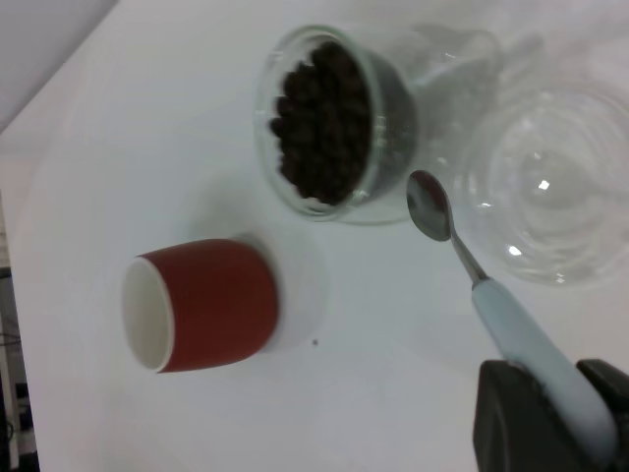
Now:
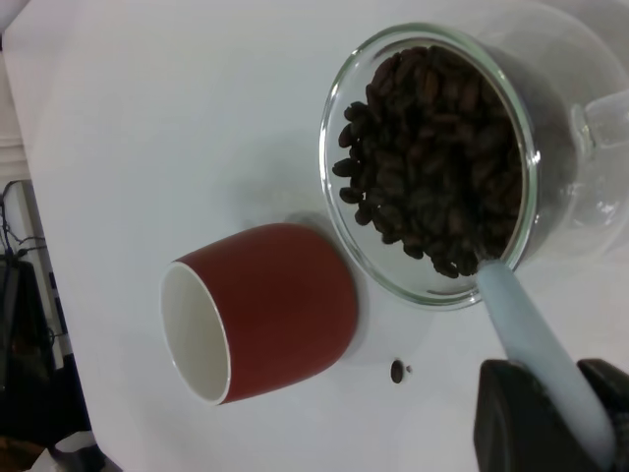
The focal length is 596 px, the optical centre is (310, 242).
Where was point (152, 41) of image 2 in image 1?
[127, 118]
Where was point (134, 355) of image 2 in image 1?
[92, 405]
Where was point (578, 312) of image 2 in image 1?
[418, 259]
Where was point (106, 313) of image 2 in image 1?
[69, 370]
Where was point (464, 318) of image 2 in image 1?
[351, 285]
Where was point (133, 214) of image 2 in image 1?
[101, 267]
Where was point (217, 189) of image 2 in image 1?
[173, 227]
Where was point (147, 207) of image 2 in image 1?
[114, 258]
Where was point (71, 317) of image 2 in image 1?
[33, 385]
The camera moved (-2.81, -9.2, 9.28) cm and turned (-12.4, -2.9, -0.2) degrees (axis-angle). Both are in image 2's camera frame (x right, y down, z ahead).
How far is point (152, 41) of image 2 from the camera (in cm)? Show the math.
Match in image 1: (127, 118)
Lens distortion: small
With the camera's turn undone = (127, 118) rotated by (12.4, 2.9, 0.2) degrees = (148, -23)
Parallax in y = -23 - 41 = -64 px
Pixels from centre = -23 - 242 = -265 px
Depth = (focal length * move down - pixels from centre * move ahead) / parallax = (596 * (-9.2) - (-265) * 9.28) / (-64) = (-5483.2 - (-2459.2)) / (-64) = -3024 / (-64) = 47.2 cm
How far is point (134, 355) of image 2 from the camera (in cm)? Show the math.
Match in image 1: (92, 405)
Lens distortion: small
With the camera's turn undone = (92, 405) rotated by (12.4, 2.9, 0.2) degrees = (132, 270)
Parallax in y = 270 - 355 = -85 px
Pixels from centre = 270 - 242 = 28 px
Depth = (focal length * move down - pixels from centre * move ahead) / parallax = (596 * (-9.2) - 28 * 9.28) / (-85) = (-5483.2 - 259.84) / (-85) = -5743.04 / (-85) = 67.6 cm
